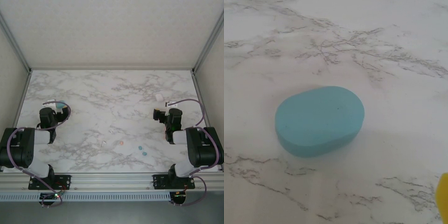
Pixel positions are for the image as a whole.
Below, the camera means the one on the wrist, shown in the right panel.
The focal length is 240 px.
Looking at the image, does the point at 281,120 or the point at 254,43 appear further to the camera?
the point at 254,43

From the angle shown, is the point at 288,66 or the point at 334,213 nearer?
the point at 334,213

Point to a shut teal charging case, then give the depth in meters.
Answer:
(319, 120), 0.154 meters

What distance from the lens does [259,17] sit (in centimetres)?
24.1

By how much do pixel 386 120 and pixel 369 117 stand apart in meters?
0.012

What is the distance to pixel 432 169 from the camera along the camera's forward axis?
0.174 metres

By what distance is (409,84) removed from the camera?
0.707ft

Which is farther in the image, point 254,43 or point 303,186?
point 254,43

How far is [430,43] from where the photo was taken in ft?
0.825

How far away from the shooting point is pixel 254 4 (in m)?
0.252

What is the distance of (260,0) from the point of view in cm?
25.7

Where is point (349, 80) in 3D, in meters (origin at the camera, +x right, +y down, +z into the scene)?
(0.011, -0.027, 0.209)

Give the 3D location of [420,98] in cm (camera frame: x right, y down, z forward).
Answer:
(7.0, -1.1, 20.9)

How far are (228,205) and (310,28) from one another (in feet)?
0.580

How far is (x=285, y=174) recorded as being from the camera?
0.155 meters

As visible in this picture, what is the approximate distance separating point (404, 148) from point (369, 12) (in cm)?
16.3

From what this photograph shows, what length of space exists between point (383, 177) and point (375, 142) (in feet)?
0.085

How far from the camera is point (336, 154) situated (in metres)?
0.168
